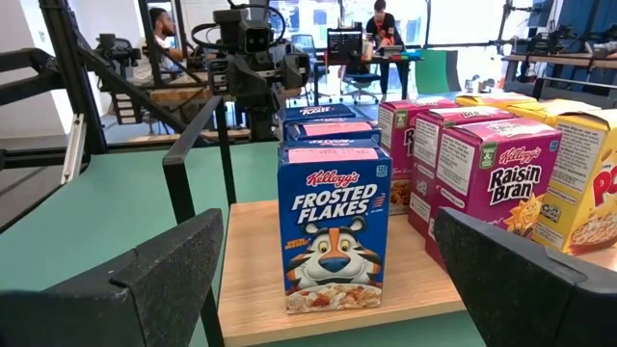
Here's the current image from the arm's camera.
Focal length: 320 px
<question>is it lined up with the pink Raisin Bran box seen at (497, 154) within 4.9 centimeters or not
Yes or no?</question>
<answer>no</answer>
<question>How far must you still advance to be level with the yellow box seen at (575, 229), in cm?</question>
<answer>13.1 centimeters</answer>
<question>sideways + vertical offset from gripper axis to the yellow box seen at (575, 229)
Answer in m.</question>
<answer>right 0.213 meters / down 0.080 meters</answer>
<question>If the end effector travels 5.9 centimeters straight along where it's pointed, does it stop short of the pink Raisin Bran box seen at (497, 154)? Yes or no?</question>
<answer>yes</answer>
